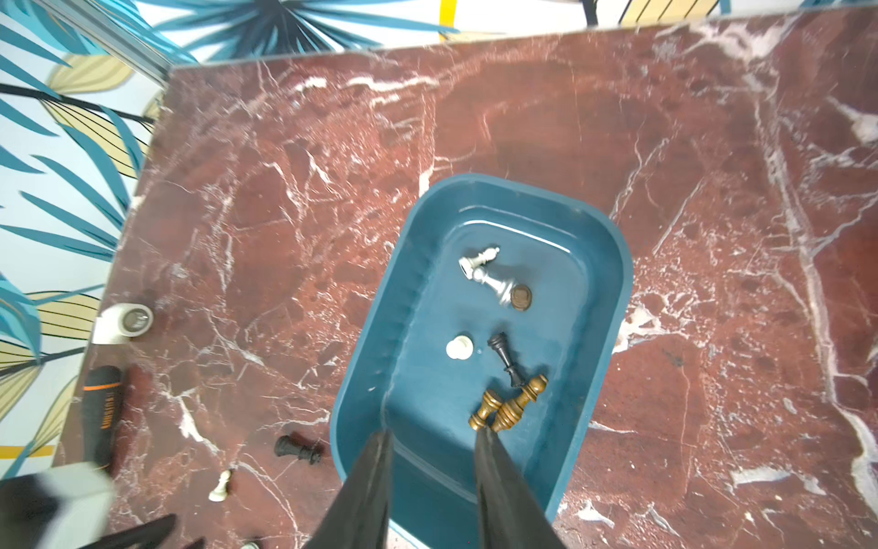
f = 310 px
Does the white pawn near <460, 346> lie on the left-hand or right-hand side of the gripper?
right
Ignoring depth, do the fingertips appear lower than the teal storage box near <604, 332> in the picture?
Yep.
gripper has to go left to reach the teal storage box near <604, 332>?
Nope.
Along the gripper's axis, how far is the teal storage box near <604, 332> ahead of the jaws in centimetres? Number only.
10.3
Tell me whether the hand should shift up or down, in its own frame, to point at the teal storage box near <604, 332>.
down
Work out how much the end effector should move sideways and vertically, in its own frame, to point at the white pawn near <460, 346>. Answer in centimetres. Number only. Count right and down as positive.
(2.4, 8.9)
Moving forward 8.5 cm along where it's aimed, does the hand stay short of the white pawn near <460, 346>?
Yep.
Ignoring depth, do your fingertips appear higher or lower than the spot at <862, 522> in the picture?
Higher.
